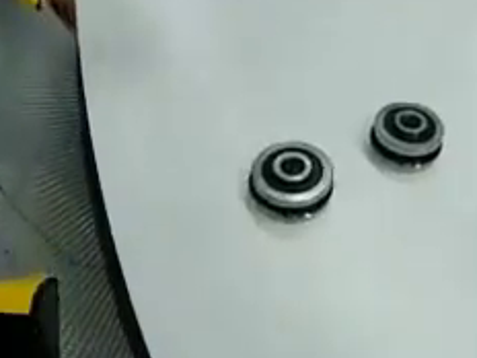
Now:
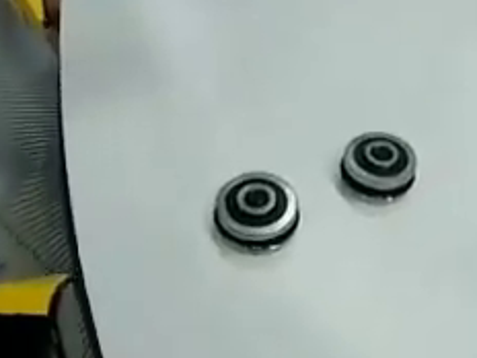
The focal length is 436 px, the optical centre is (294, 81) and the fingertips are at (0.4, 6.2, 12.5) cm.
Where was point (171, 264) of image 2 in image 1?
[209, 233]
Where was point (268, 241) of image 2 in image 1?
[304, 208]
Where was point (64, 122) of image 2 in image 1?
[87, 100]
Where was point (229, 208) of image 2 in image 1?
[265, 176]
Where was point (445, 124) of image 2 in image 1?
[465, 96]
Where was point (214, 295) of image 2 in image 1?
[252, 264]
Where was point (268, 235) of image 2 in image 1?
[303, 203]
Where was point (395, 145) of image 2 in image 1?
[423, 113]
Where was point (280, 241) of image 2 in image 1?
[315, 209]
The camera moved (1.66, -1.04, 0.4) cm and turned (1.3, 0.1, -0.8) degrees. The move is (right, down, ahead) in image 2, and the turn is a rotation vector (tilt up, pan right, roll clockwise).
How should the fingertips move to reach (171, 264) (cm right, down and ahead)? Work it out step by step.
Match in image 1: (209, 233)
Lens distortion: too large to triangulate
Estimated depth ≈ 19.8 cm
Right of the camera ≈ -6.1 cm
Down from the camera ≈ 9.2 cm
Offset = (right, down, depth) − fingertips = (-6.1, 9.2, 19.8) − (0.4, 6.2, 12.5) = (-6.5, 3.0, 7.3) cm
Would closing now pinch that exact spot? no
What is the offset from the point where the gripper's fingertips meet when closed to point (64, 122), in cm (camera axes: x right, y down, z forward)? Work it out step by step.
Match in image 1: (87, 100)
Lens distortion: too large to triangulate
Estimated depth ≈ 28.1 cm
Right of the camera ≈ -16.5 cm
Down from the camera ≈ 3.0 cm
Offset = (right, down, depth) − fingertips = (-16.5, 3.0, 28.1) − (0.4, 6.2, 12.5) = (-16.9, -3.2, 15.6) cm
Would closing now pinch that exact spot? no
